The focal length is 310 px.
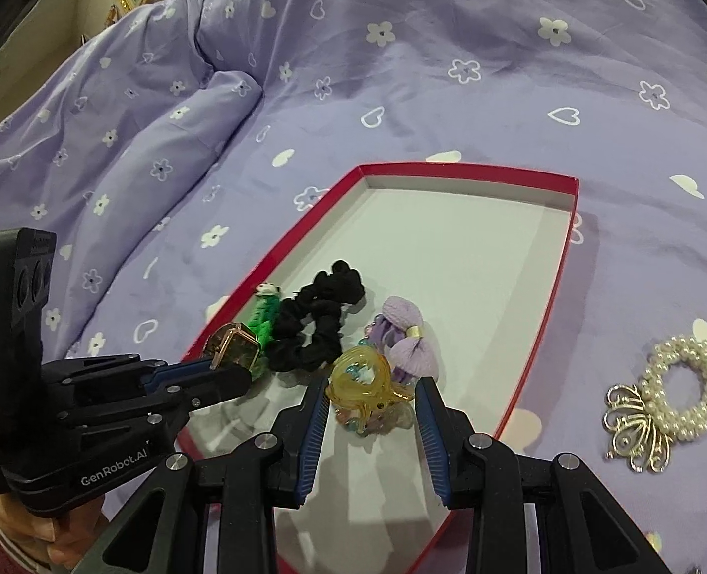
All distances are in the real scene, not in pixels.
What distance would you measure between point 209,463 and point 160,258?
430 mm

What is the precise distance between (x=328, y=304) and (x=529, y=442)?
0.461 ft

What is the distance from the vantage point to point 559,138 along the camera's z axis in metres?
0.212

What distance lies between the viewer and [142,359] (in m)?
0.264

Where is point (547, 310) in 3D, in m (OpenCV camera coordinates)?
(0.088, 0.010, 0.119)

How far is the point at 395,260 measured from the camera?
0.726 feet

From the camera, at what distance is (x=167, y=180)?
48.9cm

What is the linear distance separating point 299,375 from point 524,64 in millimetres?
412

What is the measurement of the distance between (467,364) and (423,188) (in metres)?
0.172

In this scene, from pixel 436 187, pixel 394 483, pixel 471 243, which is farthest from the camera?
pixel 436 187

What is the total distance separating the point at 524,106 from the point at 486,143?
0.076m

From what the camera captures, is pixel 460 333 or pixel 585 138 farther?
pixel 585 138

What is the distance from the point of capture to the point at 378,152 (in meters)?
0.325

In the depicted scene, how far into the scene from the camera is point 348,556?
10.2 centimetres

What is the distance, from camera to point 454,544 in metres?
0.090

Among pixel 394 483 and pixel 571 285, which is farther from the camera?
pixel 571 285

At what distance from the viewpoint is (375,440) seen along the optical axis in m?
0.140

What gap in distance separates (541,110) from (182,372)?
1.260 feet

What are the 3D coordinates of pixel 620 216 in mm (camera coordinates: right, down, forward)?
(189, -54, 152)

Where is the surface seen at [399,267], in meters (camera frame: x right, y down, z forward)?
(0.032, -0.014, 0.215)

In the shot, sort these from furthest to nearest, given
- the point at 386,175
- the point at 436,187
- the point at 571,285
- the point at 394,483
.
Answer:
the point at 386,175, the point at 436,187, the point at 571,285, the point at 394,483

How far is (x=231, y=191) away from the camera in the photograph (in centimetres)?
42.9
